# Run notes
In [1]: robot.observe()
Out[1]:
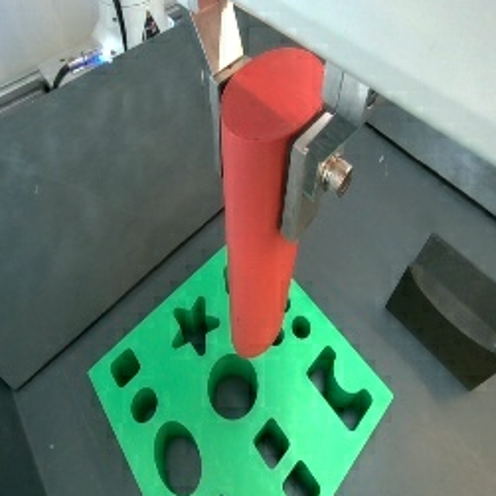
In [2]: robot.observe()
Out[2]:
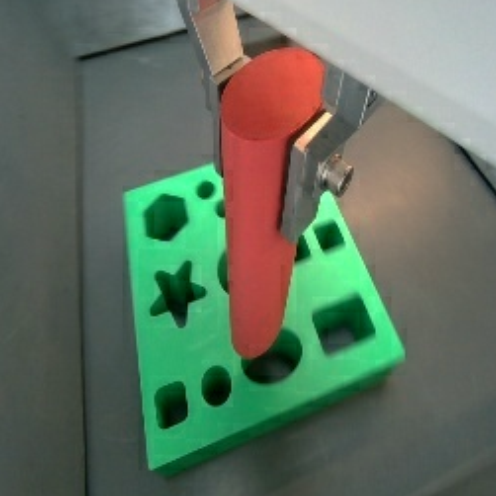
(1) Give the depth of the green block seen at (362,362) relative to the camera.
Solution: 0.272 m
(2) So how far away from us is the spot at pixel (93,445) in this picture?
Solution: 0.292 m
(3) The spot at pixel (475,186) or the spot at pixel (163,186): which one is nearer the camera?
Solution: the spot at pixel (163,186)
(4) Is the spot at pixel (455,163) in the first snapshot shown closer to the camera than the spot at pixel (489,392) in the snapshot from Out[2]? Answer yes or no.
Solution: no
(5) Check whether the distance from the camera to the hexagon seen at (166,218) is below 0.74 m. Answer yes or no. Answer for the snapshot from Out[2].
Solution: yes
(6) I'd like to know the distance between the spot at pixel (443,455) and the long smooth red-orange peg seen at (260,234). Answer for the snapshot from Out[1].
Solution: 0.337 m
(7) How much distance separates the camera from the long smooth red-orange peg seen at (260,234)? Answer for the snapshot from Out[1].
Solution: 0.141 m
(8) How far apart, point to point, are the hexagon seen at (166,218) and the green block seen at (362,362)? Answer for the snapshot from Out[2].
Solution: 0.249 m
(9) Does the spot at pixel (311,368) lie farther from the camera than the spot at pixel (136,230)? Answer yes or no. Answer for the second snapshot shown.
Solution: no
